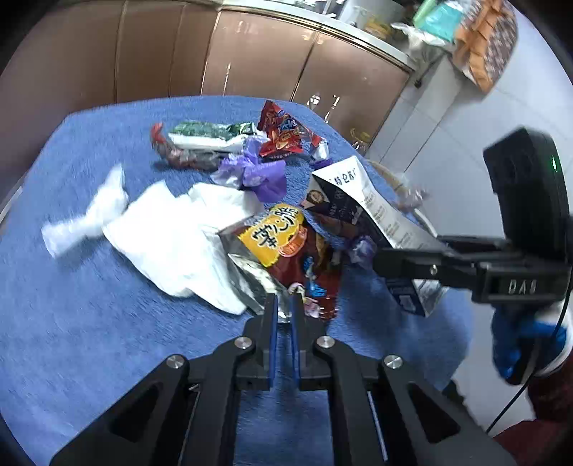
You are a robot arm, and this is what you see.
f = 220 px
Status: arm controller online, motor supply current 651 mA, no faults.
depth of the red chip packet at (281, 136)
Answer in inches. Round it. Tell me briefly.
The camera is 10 in from the red chip packet at (281, 136).

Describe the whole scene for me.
A black gripper reaches over a rounded blue surface scattered with crumpled wrappers and white tissues. Behind it are brown panels that look like cupboard doors, and on the right there is a pale floor with more litter on it. A blue-gloved hand can be seen at the right edge.

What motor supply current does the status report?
The motor supply current is reported as 651 mA.

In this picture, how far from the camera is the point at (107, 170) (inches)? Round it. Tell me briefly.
Approximately 7 in.

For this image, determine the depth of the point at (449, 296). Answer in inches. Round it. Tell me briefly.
Its depth is about 9 in.

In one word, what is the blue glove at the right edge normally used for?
Protection

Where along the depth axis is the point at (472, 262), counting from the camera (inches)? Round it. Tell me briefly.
The depth is 4 in.

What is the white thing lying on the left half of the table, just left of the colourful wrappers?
It looks like a crumpled white tissue or paper napkin.

